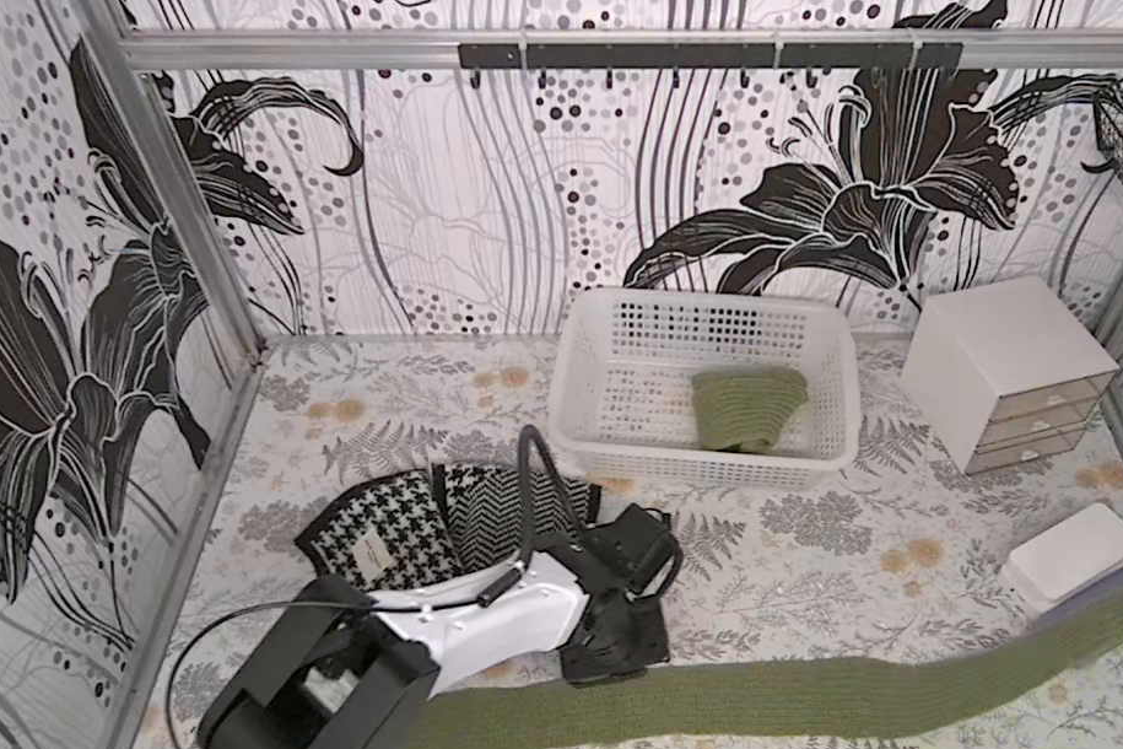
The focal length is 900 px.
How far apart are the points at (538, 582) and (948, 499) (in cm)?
63.0
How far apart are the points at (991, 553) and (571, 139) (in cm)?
67.7
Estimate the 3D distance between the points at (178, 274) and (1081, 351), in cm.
109.0
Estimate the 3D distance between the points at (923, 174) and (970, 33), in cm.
18.3
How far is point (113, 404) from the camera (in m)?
0.955
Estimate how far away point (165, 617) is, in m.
1.027
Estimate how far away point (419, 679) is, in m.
0.485
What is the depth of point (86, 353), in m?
0.912
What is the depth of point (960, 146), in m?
1.055
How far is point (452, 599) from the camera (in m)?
0.560
